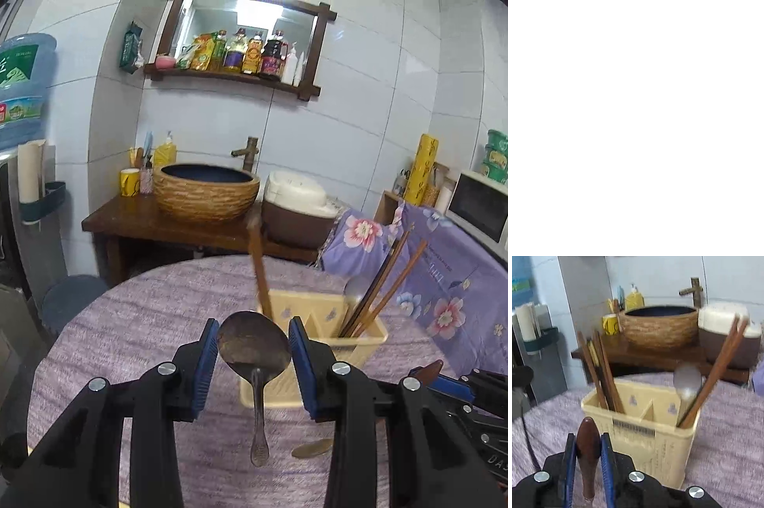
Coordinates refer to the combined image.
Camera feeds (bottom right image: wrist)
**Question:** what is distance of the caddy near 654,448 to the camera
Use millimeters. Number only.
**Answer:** 215

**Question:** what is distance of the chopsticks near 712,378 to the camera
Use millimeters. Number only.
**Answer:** 194

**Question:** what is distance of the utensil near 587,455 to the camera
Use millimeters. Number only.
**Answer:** 111

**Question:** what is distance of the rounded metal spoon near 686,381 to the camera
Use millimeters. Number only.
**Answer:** 231

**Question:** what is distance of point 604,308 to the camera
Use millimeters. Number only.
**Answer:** 1122

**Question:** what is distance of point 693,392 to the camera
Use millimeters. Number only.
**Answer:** 230

